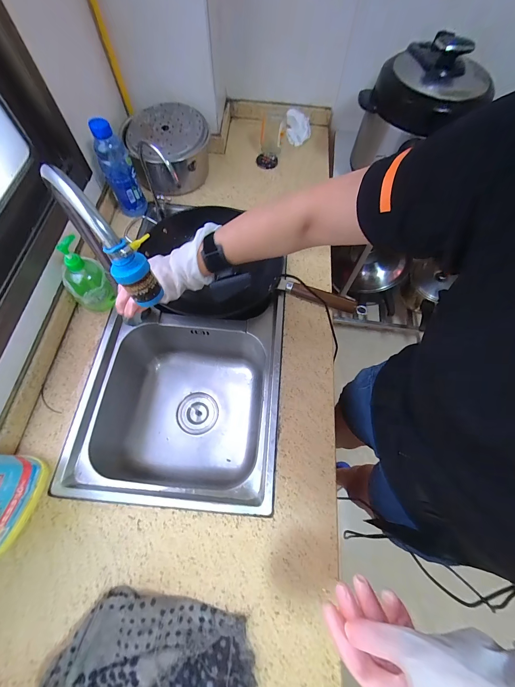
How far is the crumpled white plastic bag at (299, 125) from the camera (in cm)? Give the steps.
Endpoints: (296, 108), (295, 147)
Actual size ≈ 13.1 cm
Apparent size = sqrt((296 - 295)^2 + (147 - 108)^2) = 39 px
Focal length ≈ 280 px
Distance from the camera = focal length * actual size / apparent size = 280 * 13.1 / 39 = 94.1 cm
